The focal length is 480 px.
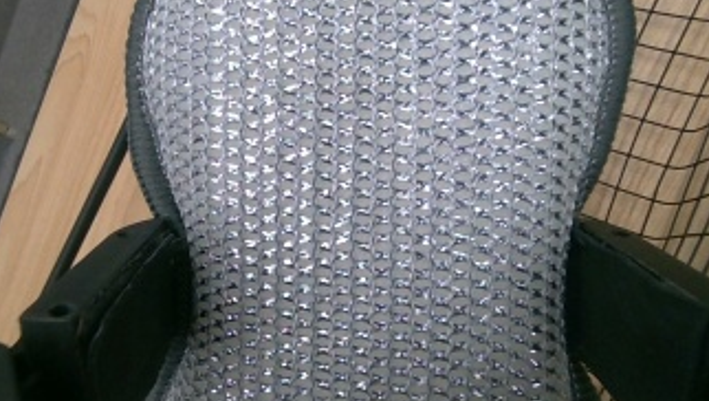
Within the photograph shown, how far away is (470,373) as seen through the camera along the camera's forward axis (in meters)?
0.083

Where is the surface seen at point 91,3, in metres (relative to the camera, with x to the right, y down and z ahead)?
(-0.160, -0.119, 0.279)

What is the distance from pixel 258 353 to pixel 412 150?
4.4cm

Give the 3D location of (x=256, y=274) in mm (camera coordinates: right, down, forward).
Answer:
(-17, 13, 81)

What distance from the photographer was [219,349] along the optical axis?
0.272ft

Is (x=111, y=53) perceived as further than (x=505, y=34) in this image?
Yes

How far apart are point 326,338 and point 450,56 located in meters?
0.051

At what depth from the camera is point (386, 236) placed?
8.1 centimetres

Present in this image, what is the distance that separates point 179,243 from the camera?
0.272ft

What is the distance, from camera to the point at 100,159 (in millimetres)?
283

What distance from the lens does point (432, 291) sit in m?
0.082

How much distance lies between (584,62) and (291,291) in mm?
62

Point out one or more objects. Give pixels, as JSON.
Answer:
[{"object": "black wire basket", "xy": [694, 117]}]

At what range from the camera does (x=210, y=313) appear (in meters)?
0.083

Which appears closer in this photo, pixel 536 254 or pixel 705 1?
pixel 536 254

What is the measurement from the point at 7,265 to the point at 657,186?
354mm

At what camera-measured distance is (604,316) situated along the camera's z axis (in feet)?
0.262

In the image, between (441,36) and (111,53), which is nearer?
(441,36)
